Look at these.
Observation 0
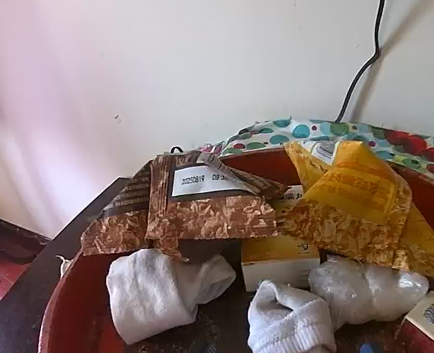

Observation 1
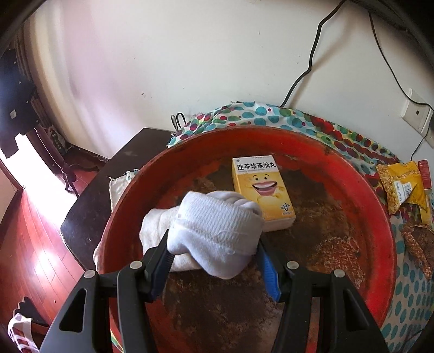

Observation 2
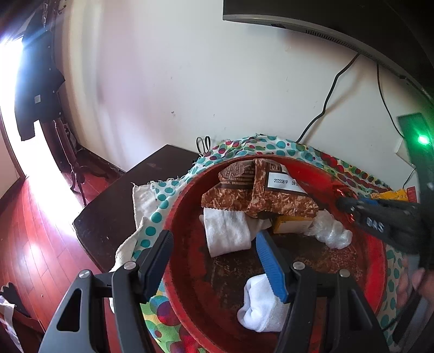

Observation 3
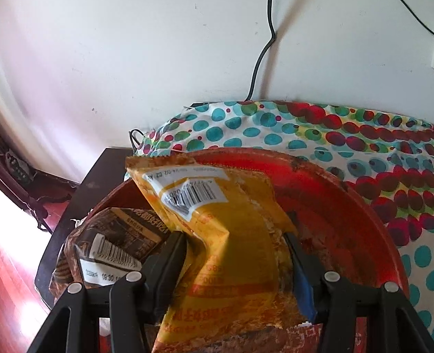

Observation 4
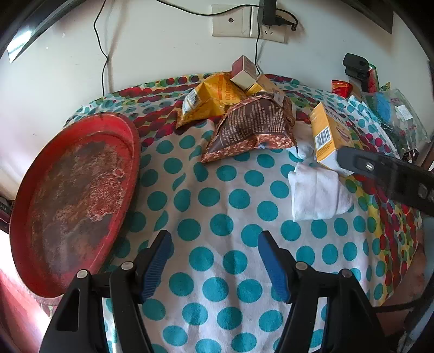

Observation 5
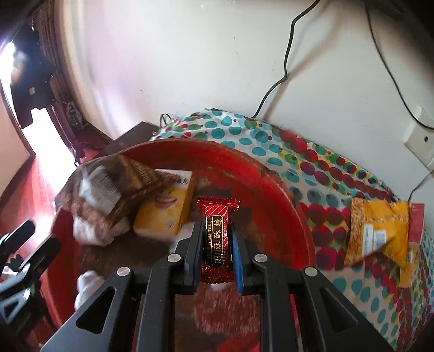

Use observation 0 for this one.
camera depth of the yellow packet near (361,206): 16 centimetres
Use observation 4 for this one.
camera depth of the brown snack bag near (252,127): 17 centimetres
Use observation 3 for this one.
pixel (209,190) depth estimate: 10 centimetres
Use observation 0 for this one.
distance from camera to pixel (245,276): 20 centimetres
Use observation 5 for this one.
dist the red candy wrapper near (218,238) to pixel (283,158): 21 centimetres
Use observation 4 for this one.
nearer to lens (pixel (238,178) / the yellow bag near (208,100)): pixel (238,178)
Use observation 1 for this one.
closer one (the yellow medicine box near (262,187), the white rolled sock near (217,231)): the white rolled sock
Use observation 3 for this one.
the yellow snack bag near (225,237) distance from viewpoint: 8 centimetres
